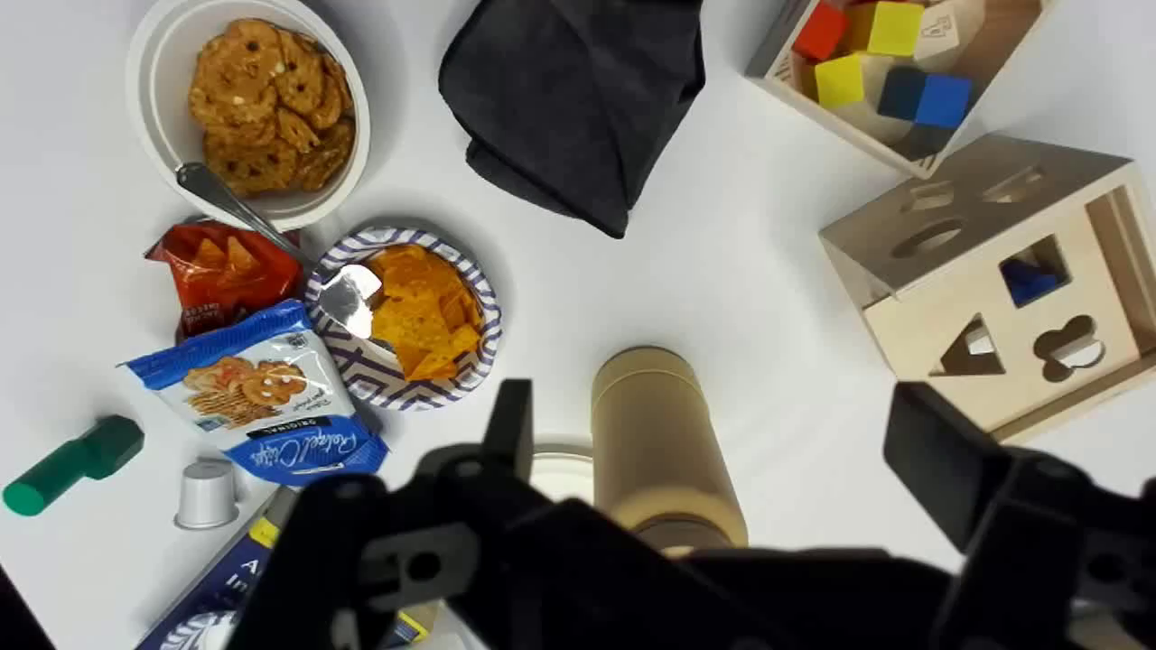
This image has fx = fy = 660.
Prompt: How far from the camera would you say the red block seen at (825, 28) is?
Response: 42.8 cm.

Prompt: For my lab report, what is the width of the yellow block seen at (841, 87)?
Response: 3.0 cm.

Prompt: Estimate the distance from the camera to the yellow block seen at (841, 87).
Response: 44.5 cm.

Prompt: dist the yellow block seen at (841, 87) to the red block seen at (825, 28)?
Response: 4.0 cm.

